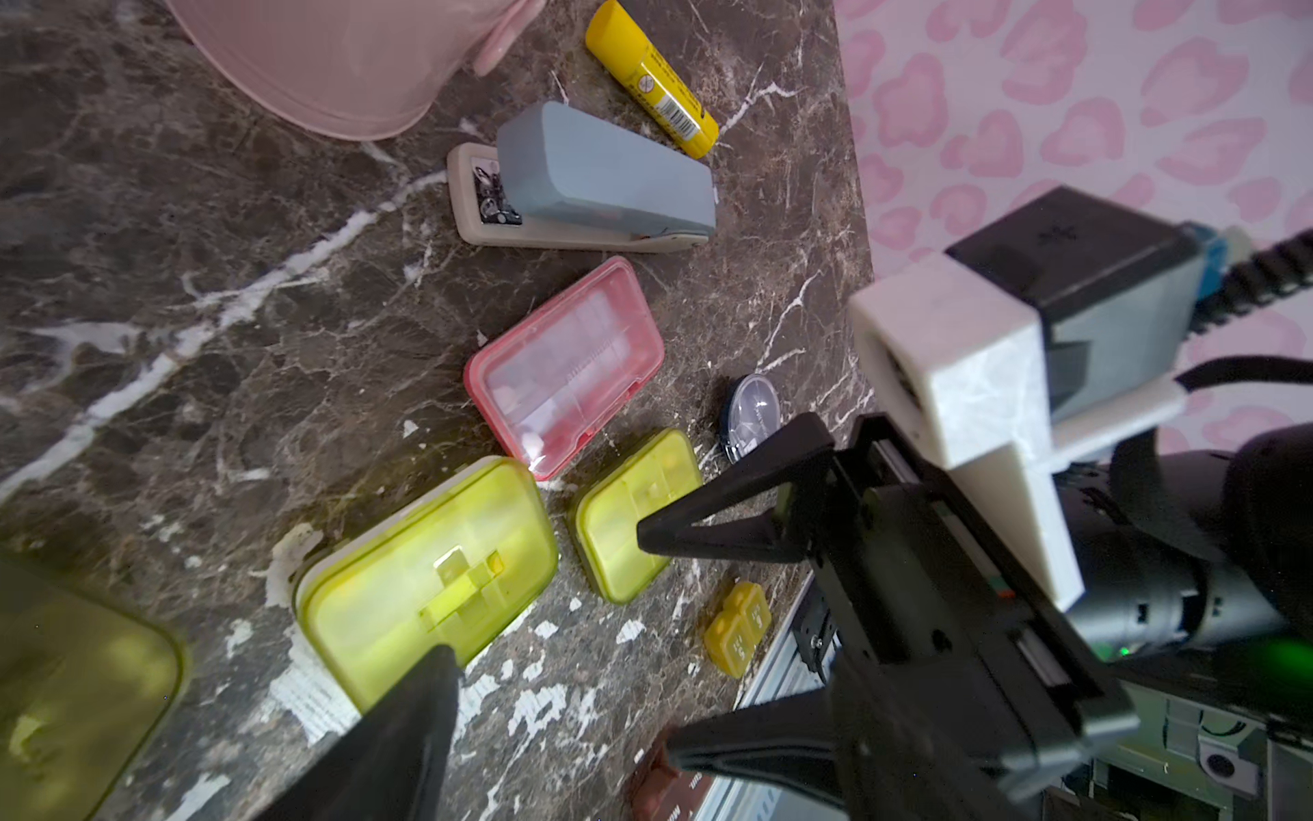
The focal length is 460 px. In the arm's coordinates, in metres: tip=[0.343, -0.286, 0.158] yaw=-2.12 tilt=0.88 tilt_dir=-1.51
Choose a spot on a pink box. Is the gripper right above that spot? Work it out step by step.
Pink box: pixel (564, 365)
Going straight down, the gripper lands at: (427, 546)
Error right in the picture ≈ 0.069 m
Error up in the picture ≈ 0.070 m
Picture right, in the arm's axes = (cos(yaw), sin(yaw)) = (cos(-2.12), sin(-2.12)) = (-0.522, -0.853)
Picture up, in the arm's axes = (-sin(yaw), cos(yaw)) = (0.853, -0.522)
Move = error right * picture right + error up * picture up = 0.069 * (-0.522, -0.853) + 0.070 * (0.853, -0.522) = (0.024, -0.095) m
New position = tip + move = (0.343, -0.286) + (0.024, -0.095) = (0.367, -0.381) m
Length of the move = sqrt(0.024^2 + (-0.095)^2) = 0.098 m
Lined up (within 0.02 m)? 0.098 >= 0.02, so no
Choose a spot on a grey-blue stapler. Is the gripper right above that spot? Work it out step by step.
Grey-blue stapler: pixel (602, 185)
Going straight down, the gripper lands at: (427, 546)
Error right in the picture ≈ 0.057 m
Error up in the picture ≈ 0.136 m
Picture right, in the arm's axes = (cos(yaw), sin(yaw)) = (cos(-2.12), sin(-2.12)) = (-0.522, -0.853)
Picture up, in the arm's axes = (-sin(yaw), cos(yaw)) = (0.853, -0.522)
Move = error right * picture right + error up * picture up = 0.057 * (-0.522, -0.853) + 0.136 * (0.853, -0.522) = (0.086, -0.120) m
New position = tip + move = (0.343, -0.286) + (0.086, -0.120) = (0.429, -0.406) m
Length of the move = sqrt(0.086^2 + (-0.120)^2) = 0.148 m
Lined up (within 0.02 m)? 0.148 >= 0.02, so no
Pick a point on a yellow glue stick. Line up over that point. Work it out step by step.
Yellow glue stick: pixel (651, 79)
Going straight down, the gripper lands at: (427, 546)
Error right in the picture ≈ 0.128 m
Error up in the picture ≈ 0.228 m
Picture right, in the arm's axes = (cos(yaw), sin(yaw)) = (cos(-2.12), sin(-2.12)) = (-0.522, -0.853)
Picture up, in the arm's axes = (-sin(yaw), cos(yaw)) = (0.853, -0.522)
Move = error right * picture right + error up * picture up = 0.128 * (-0.522, -0.853) + 0.228 * (0.853, -0.522) = (0.128, -0.228) m
New position = tip + move = (0.343, -0.286) + (0.128, -0.228) = (0.471, -0.514) m
Length of the move = sqrt(0.128^2 + (-0.228)^2) = 0.261 m
Lined up already (within 0.02 m)? 0.261 >= 0.02, so no
